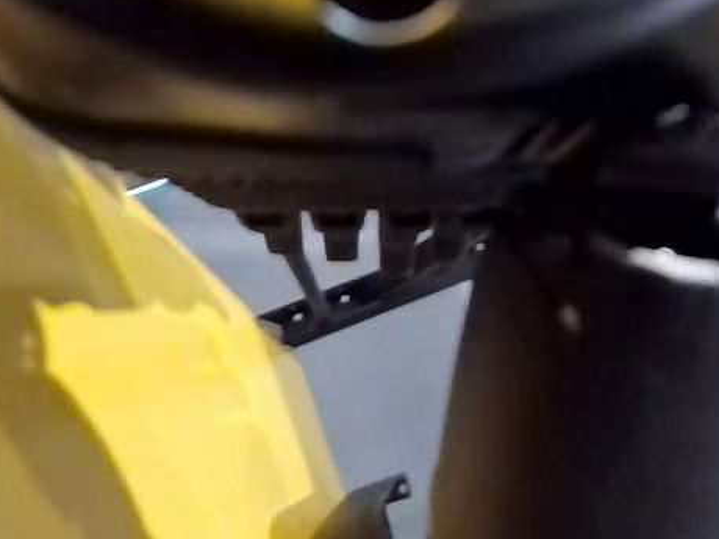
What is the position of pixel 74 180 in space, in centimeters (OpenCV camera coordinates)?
(-8.6, -2.6, 14.5)

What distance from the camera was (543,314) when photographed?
4.9cm

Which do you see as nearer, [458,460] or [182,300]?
[458,460]

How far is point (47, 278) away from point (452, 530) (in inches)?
4.10

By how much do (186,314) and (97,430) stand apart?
0.260 feet

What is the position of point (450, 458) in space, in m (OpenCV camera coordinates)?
(0.013, 0.027, 0.065)

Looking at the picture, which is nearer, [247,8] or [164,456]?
[247,8]

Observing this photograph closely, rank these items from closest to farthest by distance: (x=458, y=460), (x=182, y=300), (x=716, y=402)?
(x=716, y=402)
(x=458, y=460)
(x=182, y=300)

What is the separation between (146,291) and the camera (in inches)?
5.97

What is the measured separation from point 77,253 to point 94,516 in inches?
2.64

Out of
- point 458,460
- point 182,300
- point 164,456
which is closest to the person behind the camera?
point 458,460

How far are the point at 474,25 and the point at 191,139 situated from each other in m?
0.032

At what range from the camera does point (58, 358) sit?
0.101 m

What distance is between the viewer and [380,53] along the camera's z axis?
4.7 centimetres

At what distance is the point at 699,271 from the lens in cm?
4.0

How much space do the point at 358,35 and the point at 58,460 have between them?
0.095m

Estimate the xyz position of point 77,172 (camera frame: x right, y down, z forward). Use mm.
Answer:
(-87, -29, 149)

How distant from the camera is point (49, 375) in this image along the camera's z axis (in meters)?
0.096

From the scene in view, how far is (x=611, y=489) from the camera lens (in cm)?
4.6

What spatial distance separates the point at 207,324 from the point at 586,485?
0.581 ft

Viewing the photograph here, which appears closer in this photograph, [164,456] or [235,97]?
[235,97]

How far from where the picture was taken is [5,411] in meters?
0.082

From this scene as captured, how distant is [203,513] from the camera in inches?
4.93
